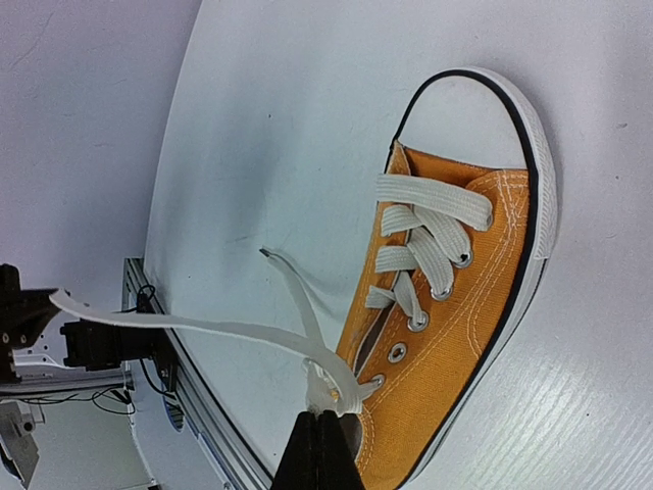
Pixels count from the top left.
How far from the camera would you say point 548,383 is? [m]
0.137 meters.
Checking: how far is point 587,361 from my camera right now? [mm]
124 millimeters.
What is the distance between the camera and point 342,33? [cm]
24.4 centimeters.
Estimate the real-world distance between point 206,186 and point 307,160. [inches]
7.5 inches.
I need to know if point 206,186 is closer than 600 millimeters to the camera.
Yes.
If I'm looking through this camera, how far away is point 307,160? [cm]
27.1 centimeters.
